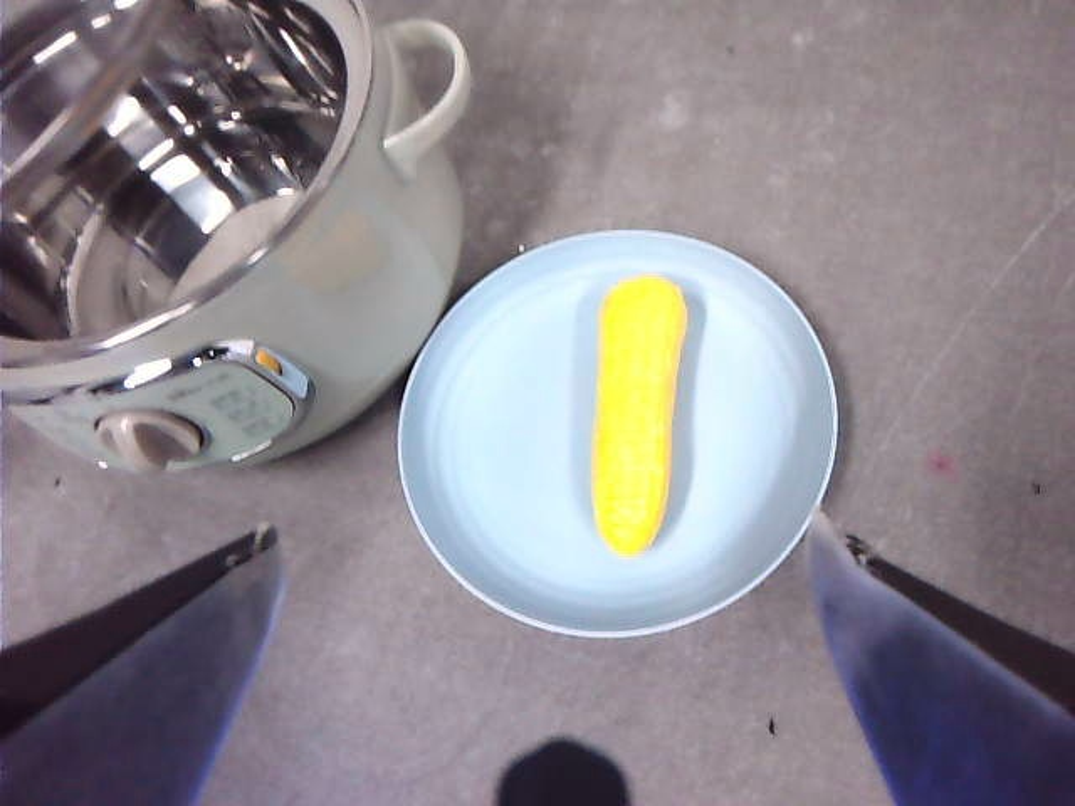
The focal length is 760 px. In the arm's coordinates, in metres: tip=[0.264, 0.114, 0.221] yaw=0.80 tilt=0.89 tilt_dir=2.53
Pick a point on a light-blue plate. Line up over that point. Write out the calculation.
Light-blue plate: at (489, 455)
Going straight down, the gripper lands at: (641, 703)
Error right in the image: about -0.068 m
Error up in the image: about 0.113 m
Image right, in the arm's axes = (cos(yaw), sin(yaw)) = (cos(0.80), sin(0.80)) = (0.697, 0.717)
Image up, in the arm's axes = (-sin(yaw), cos(yaw)) = (-0.717, 0.697)
Move = error right * image right + error up * image up = -0.068 * (0.697, 0.717) + 0.113 * (-0.717, 0.697) = (-0.128, 0.030) m
Target = tip + move = (0.264, 0.114) + (-0.128, 0.030) = (0.136, 0.144) m
Distance to move = sqrt((-0.128)^2 + 0.030^2) = 0.131 m
Lined up to begin with (within 0.02 m)? 0.131 >= 0.02, so no
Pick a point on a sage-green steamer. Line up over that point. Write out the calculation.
Sage-green steamer: at (361, 252)
Going straight down, the gripper lands at: (641, 703)
Error right in the image: about -0.101 m
Error up in the image: about 0.164 m
Image right, in the arm's axes = (cos(yaw), sin(yaw)) = (cos(0.80), sin(0.80)) = (0.697, 0.717)
Image up, in the arm's axes = (-sin(yaw), cos(yaw)) = (-0.717, 0.697)
Move = error right * image right + error up * image up = -0.101 * (0.697, 0.717) + 0.164 * (-0.717, 0.697) = (-0.188, 0.042) m
Target = tip + move = (0.264, 0.114) + (-0.188, 0.042) = (0.076, 0.156) m
Distance to move = sqrt((-0.188)^2 + 0.042^2) = 0.193 m
Lined up to begin with (within 0.02 m)? 0.193 >= 0.02, so no
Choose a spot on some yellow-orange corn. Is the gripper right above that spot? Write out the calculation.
Yellow-orange corn: at (639, 412)
Going straight down, the gripper lands at: (641, 703)
Error right in the image: about 0.008 m
Error up in the image: about 0.112 m
Image right, in the arm's axes = (cos(yaw), sin(yaw)) = (cos(0.80), sin(0.80)) = (0.697, 0.717)
Image up, in the arm's axes = (-sin(yaw), cos(yaw)) = (-0.717, 0.697)
Move = error right * image right + error up * image up = 0.008 * (0.697, 0.717) + 0.112 * (-0.717, 0.697) = (-0.075, 0.084) m
Target = tip + move = (0.264, 0.114) + (-0.075, 0.084) = (0.189, 0.198) m
Distance to move = sqrt((-0.075)^2 + 0.084^2) = 0.113 m
Lined up (within 0.02 m)? 0.113 >= 0.02, so no
